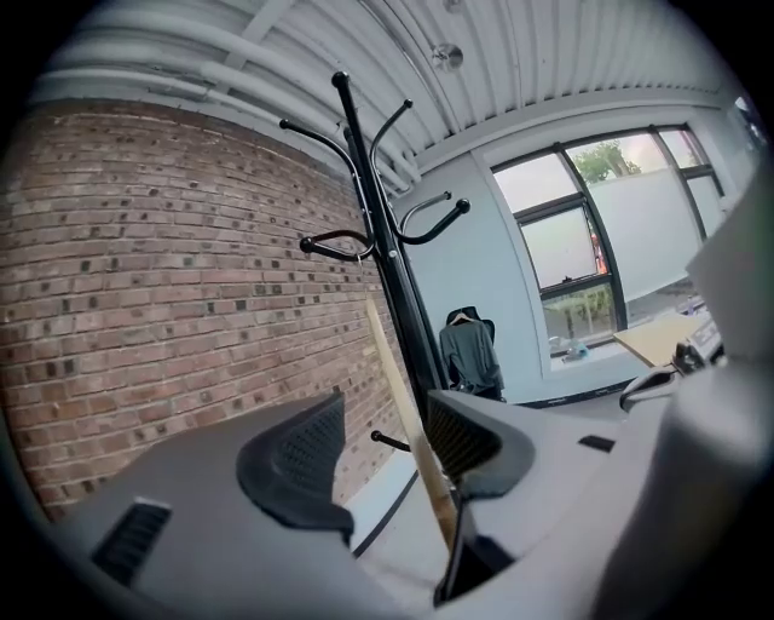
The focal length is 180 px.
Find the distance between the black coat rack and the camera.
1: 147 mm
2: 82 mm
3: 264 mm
3
